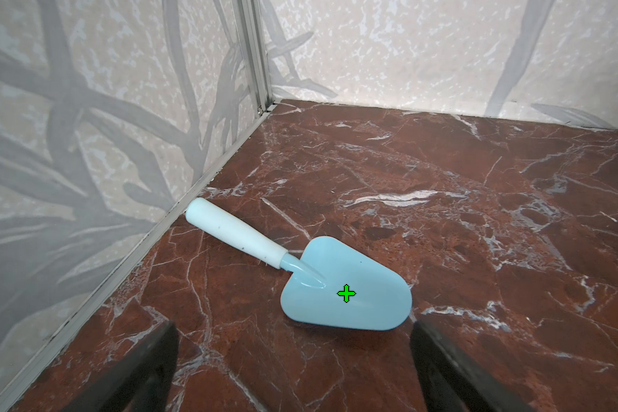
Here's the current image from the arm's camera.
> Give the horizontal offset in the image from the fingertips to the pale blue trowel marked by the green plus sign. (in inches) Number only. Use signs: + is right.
1.6
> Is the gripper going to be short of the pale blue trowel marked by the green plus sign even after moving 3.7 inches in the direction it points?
nope
